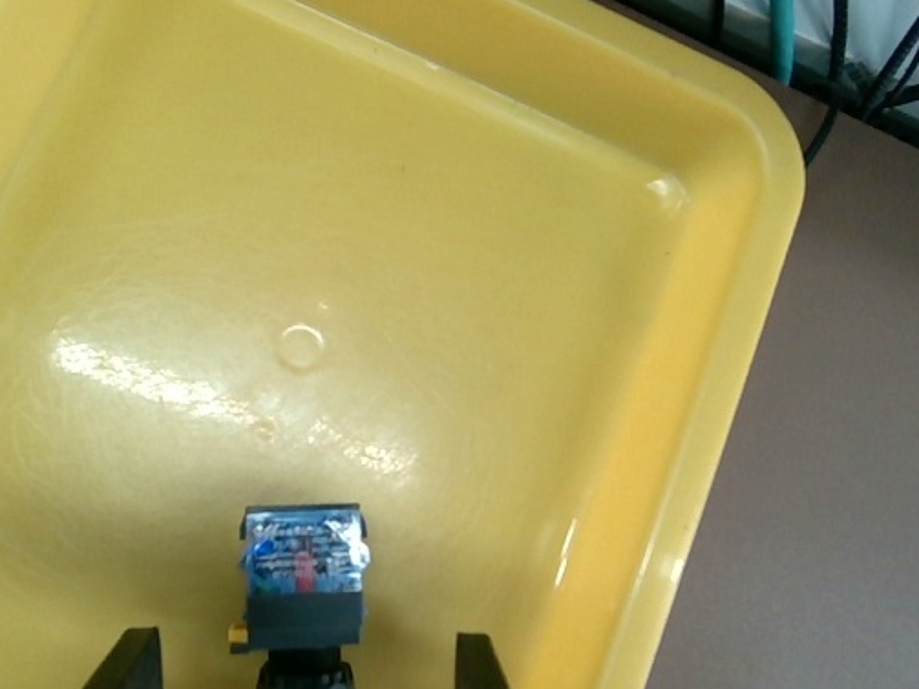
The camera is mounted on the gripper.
The arm's lateral step to align the jaws with the orange-capped button at column 300, row 647 is 5 millimetres left.
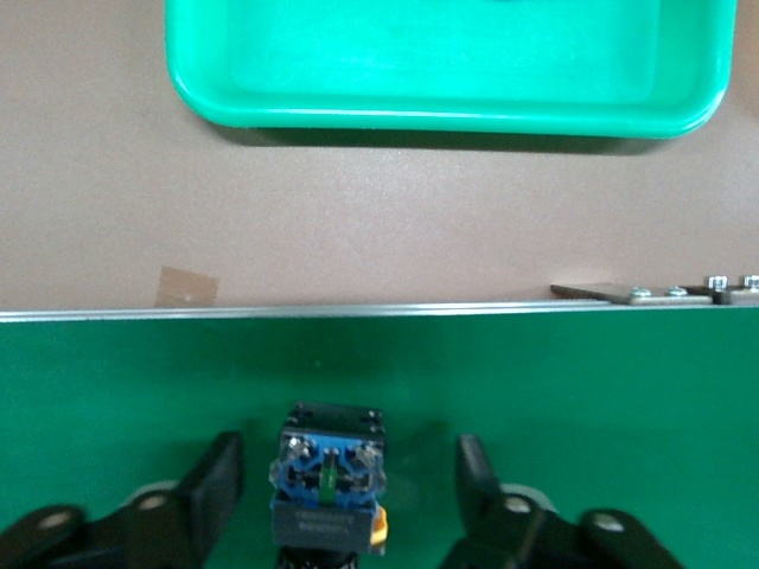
The arm's lateral step to align the jaws with the button at column 329, row 468 is 5 millimetres left.
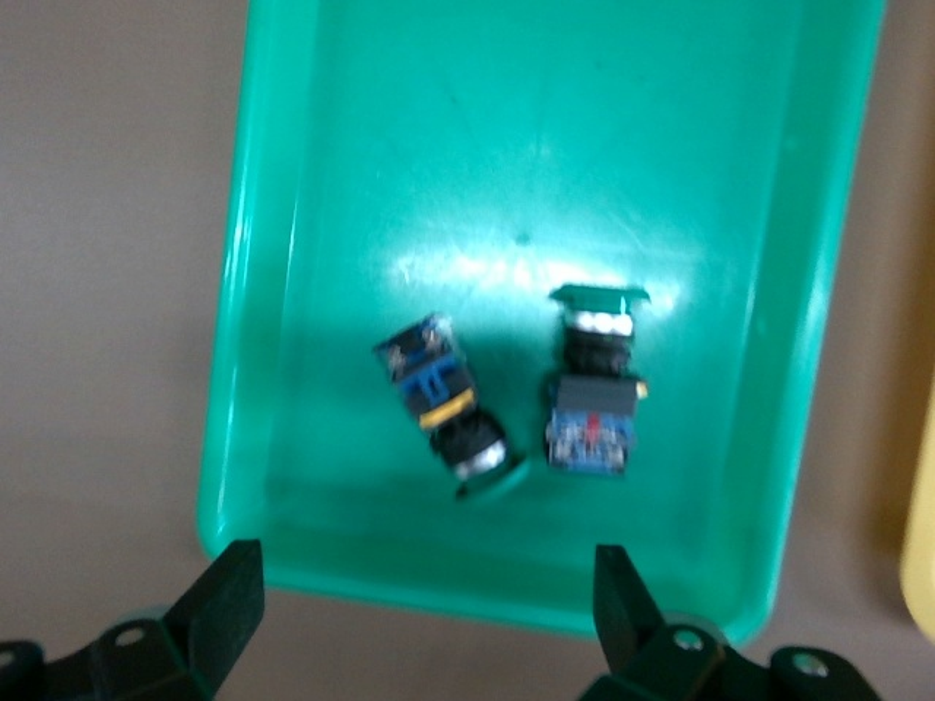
The arm's lateral step to align the jaws with the green tray at column 263, row 335 is 83 millimetres left.
